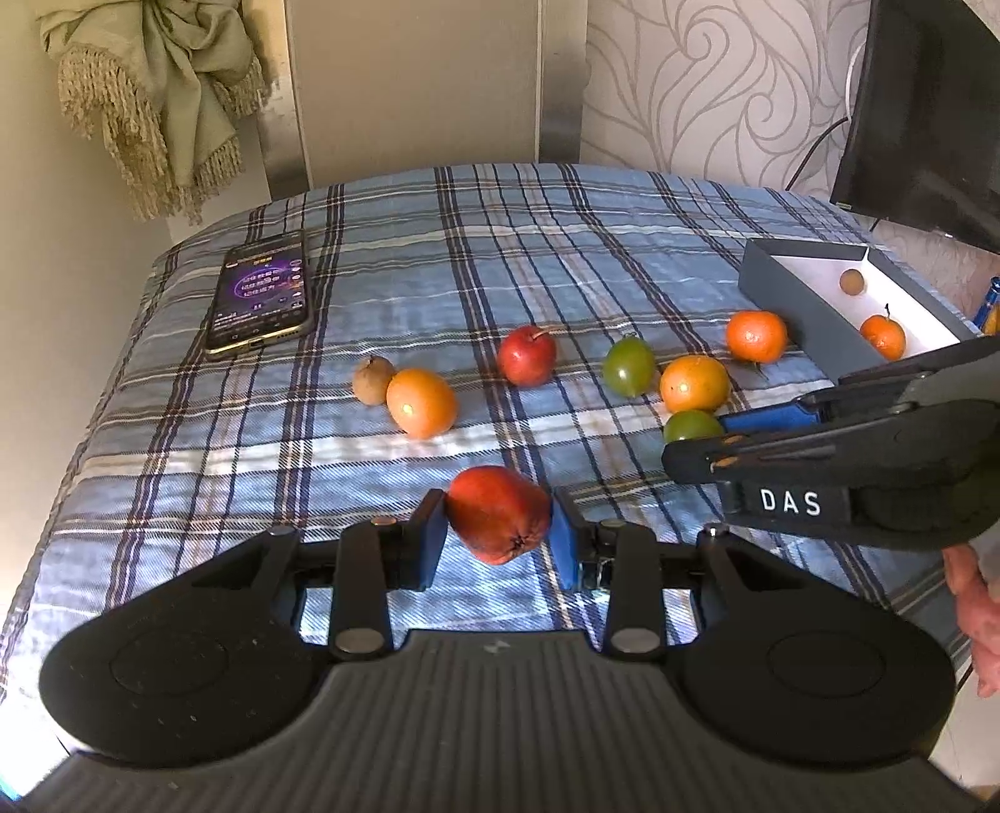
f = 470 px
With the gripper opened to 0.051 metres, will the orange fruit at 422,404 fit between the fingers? yes
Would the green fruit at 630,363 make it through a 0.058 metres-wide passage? yes
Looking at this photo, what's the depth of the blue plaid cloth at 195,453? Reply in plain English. Maybe 0.21 metres.
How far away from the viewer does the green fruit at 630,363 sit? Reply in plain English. About 0.23 metres.
